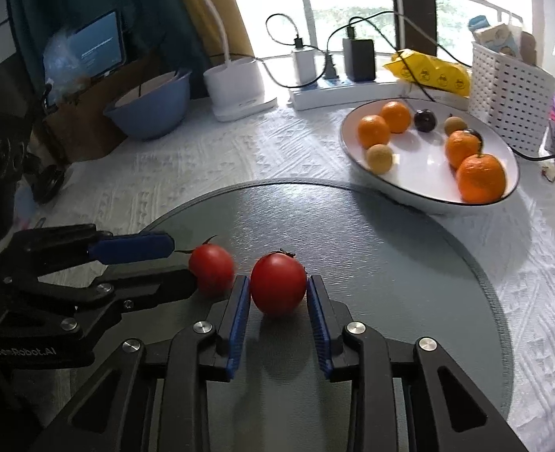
[request] Check: the yellow bag nearer than 50 centimeters to camera? Return a boolean.
[reply] True
[request] Distance of the blue bowl from the lens? Roughly is fine.
[reply] Approx. 28 centimeters.
[request] What depth does the camera see pixel (x=216, y=363) at? Roughly is fine.
[reply] Approx. 7 centimeters.
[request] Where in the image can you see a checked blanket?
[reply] I can't find the checked blanket in this picture.
[request] Between pixel (x=304, y=45) and the mat located at (x=379, y=276), which is nearer the lens?
[reply] The mat located at (x=379, y=276).
